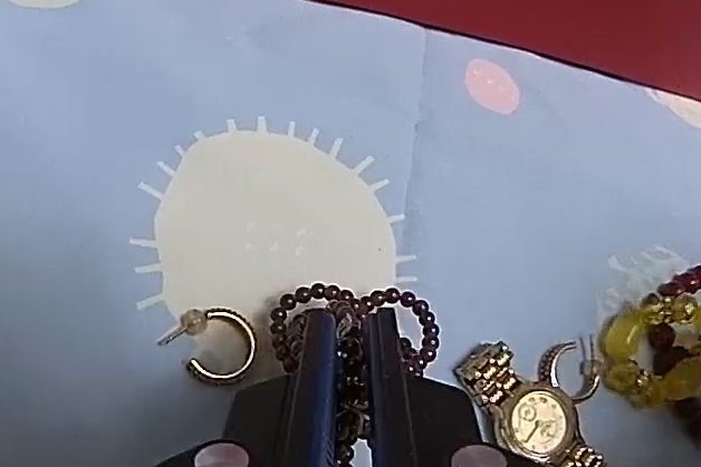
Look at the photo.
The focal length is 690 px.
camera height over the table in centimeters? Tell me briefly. The lens's height over the table is 15.1 centimetres.
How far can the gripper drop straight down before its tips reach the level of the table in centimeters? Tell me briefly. The tool tip's height over the table is 2.6 centimetres.
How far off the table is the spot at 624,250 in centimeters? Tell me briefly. Measured up from the table, the spot at 624,250 is at 0.0 centimetres.
